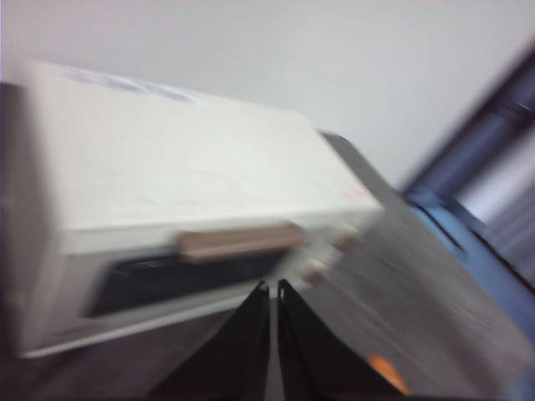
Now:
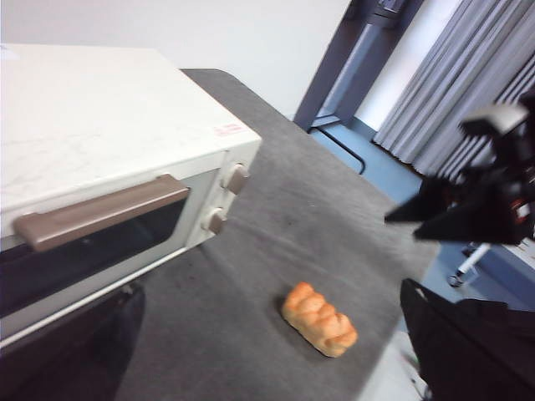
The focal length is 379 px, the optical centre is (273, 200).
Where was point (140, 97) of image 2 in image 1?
[282, 151]
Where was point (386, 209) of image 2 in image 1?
[483, 306]
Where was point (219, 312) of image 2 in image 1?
hidden
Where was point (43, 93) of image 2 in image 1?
[213, 135]
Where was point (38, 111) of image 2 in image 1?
[208, 149]
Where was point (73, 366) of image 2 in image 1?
on the gripper
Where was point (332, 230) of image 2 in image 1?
[420, 313]
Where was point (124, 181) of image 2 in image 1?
[260, 220]
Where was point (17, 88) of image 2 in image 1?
[196, 127]
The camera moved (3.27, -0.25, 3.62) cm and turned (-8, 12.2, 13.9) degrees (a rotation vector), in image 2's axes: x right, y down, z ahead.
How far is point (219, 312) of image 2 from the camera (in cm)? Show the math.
Same point in image 1: hidden, so can't triangulate
Depth by eye ≈ 49.6 cm
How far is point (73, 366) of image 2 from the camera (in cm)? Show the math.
Same point in image 1: it moves with the camera, so can't triangulate
Depth by eye ≈ 8.8 cm
